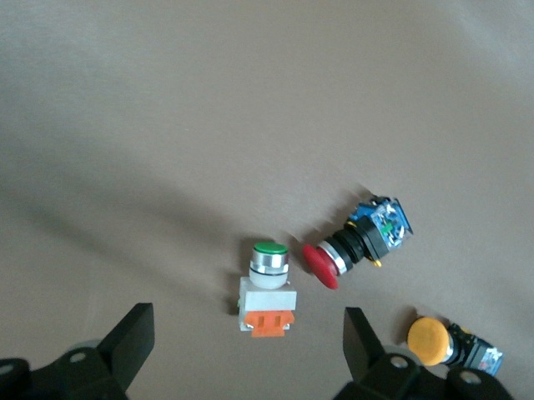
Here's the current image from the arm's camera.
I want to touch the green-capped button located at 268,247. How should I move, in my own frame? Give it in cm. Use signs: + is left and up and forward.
-0.9, 2.5, 6.6
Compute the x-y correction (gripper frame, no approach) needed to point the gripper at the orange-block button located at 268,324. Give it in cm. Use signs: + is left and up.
-0.9, -2.8
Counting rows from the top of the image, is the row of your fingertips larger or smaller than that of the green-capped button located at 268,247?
larger
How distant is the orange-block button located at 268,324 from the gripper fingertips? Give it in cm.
6.6
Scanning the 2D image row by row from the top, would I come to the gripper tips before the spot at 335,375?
yes
